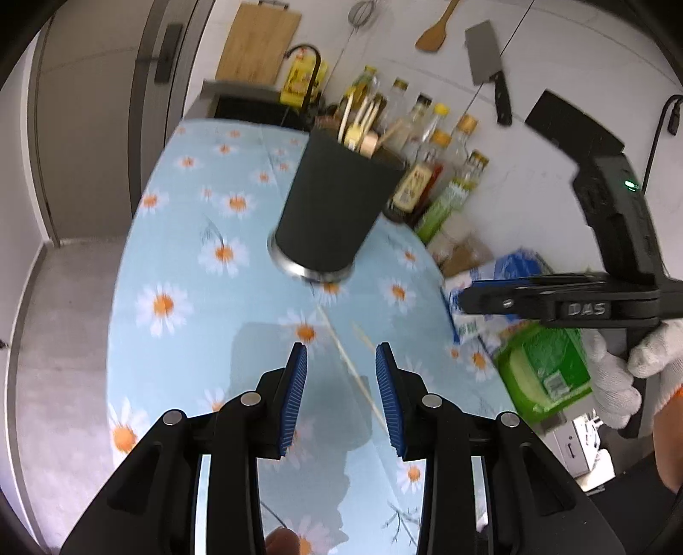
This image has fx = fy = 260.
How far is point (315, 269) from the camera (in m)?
0.307
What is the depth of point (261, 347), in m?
0.234
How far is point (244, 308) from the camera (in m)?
0.254
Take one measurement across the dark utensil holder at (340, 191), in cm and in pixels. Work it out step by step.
Actual span ≈ 9.7 cm
Opposite edges: (289, 192), (372, 225)
Span in pixels = sqrt((372 - 289)^2 + (225 - 192)^2) = 89 px
